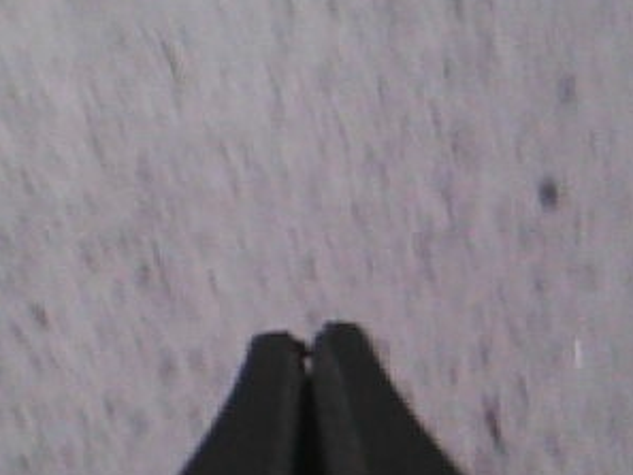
**Question:** Tell me the distance from the viewpoint to the spot at (7, 473). Answer in mm.
**Answer:** 157mm

**Question:** Please tell me the depth of the spot at (478, 384) as seen from the camera. Answer in mm.
**Answer:** 167mm

**Question:** Guess how far the spot at (459, 169) is from the lens. Answer in mm.
**Answer:** 204mm

**Question:** Who is nearer to the camera, the spot at (77, 58) or the spot at (293, 303)?
**Answer:** The spot at (293, 303)

**Question:** Roughly how far is the spot at (77, 58) from the spot at (284, 26) in the actual scene? Answer in mm.
**Answer:** 48mm

**Question:** Let me check the distance from the spot at (7, 473) to the spot at (478, 384). Answer in mm.
**Answer:** 72mm

